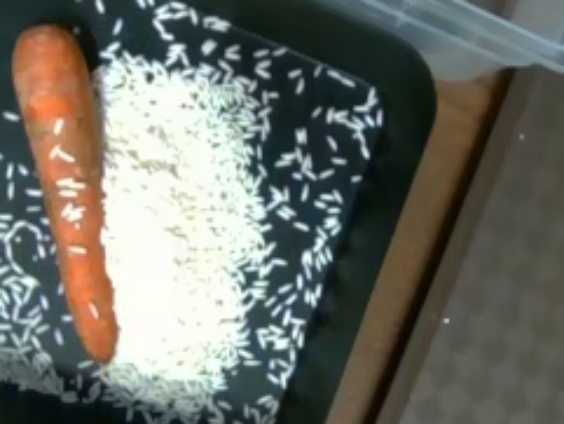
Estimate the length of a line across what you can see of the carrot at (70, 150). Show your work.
Physical span ~ 12.0 cm
Edges: (40, 27), (116, 338)
Span in pixels = sqrt((116 - 40)**2 + (338 - 27)**2) = 320 px
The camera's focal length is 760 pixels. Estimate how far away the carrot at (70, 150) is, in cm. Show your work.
Depth = focal length * physical span / span in pixels = 760 * 12.0 / 320 = 28.5 cm
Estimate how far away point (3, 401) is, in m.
0.29
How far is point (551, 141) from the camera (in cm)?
34.4
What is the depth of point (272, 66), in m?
0.32
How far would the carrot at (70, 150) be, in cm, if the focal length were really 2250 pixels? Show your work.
Depth = focal length * physical span / span in pixels = 2250 * 12.0 / 320 = 84.4 cm
